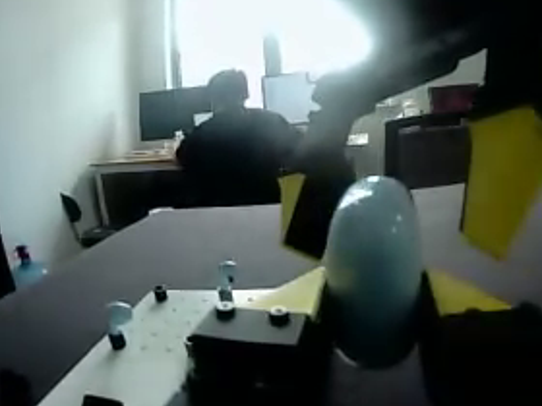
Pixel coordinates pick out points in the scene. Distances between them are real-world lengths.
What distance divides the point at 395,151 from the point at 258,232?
29.64 inches

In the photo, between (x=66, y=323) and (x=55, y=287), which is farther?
(x=55, y=287)

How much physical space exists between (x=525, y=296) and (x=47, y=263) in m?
2.257

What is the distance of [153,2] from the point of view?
278.3 cm

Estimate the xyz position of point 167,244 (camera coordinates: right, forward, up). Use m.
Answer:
(-0.141, 0.538, -0.059)

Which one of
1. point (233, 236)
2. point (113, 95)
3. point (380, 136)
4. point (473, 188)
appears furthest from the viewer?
point (113, 95)

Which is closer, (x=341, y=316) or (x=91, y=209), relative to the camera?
(x=341, y=316)

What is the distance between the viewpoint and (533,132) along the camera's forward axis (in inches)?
3.50

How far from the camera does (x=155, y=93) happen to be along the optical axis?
262.6cm

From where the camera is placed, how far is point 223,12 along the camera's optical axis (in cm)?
270.7

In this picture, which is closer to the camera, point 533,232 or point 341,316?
point 341,316

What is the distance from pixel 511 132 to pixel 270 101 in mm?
2300

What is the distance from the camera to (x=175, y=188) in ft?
8.211

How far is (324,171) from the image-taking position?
0.613 feet

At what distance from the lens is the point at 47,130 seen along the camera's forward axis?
204.4 cm

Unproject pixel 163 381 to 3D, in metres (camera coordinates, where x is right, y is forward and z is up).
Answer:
(-0.069, 0.222, -0.108)

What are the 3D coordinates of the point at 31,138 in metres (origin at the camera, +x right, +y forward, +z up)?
(-1.321, 1.926, 0.262)

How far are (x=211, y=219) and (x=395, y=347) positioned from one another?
1.877 feet

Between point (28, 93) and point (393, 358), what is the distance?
232.6 centimetres

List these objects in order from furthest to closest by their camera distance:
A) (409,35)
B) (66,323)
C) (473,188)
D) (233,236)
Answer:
(233,236) → (66,323) → (409,35) → (473,188)

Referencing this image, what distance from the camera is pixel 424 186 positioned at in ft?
3.950

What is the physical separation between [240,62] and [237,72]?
105.0 centimetres

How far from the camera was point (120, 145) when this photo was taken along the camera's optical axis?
271.7cm
